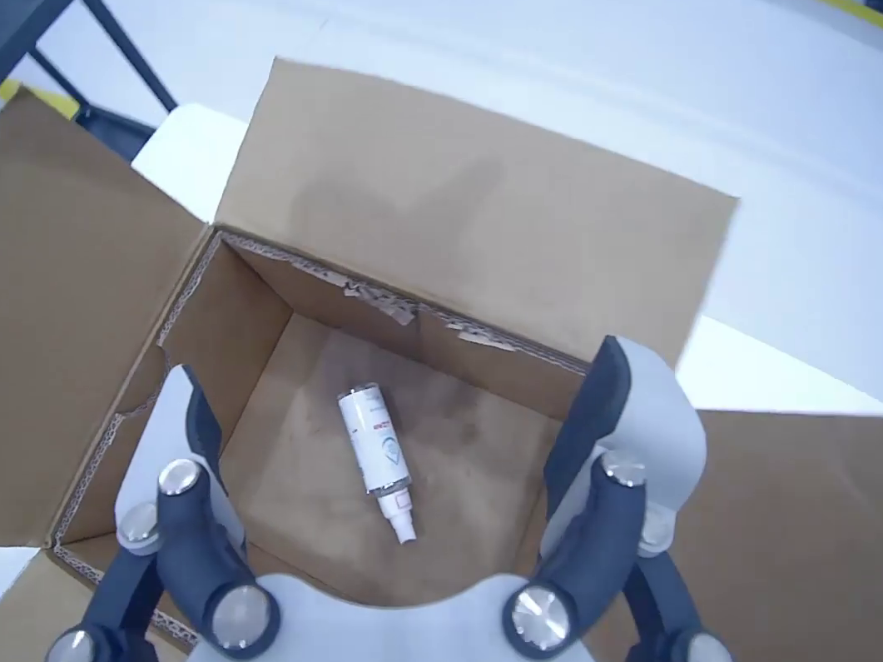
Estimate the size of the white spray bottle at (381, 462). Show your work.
Physical size: about 13.5 cm
Edge pixels: (357, 386), (407, 541)
Size in pixels = sqrt((407 - 357)^2 + (541 - 386)^2) = 163 px
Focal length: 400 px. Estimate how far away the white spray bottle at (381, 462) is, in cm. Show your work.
Depth = focal length * physical size / size in pixels = 400 * 13.5 / 163 = 33.1 cm
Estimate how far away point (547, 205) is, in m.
0.235
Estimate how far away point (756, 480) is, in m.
0.163
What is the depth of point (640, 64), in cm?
126.7
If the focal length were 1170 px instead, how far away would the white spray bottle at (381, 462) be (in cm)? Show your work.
Depth = focal length * physical size / size in pixels = 1170 * 13.5 / 163 = 96.9 cm
